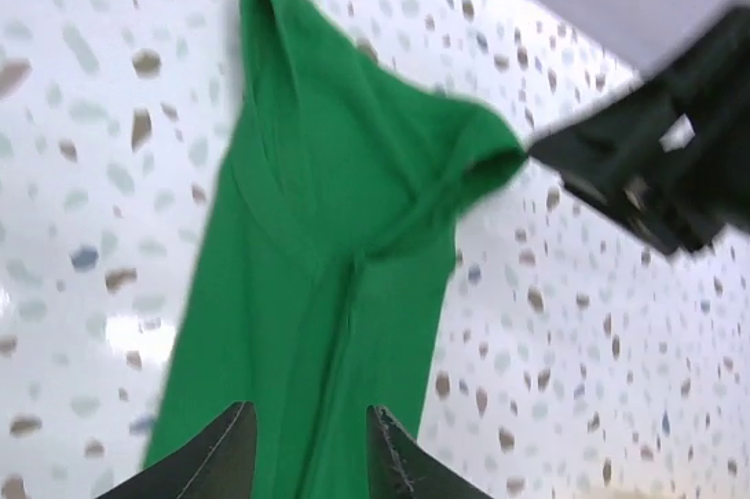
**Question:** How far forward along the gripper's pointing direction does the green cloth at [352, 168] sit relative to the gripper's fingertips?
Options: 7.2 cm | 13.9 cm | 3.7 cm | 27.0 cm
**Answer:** 27.0 cm

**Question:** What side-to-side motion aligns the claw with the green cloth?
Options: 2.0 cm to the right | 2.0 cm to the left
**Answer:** 2.0 cm to the right

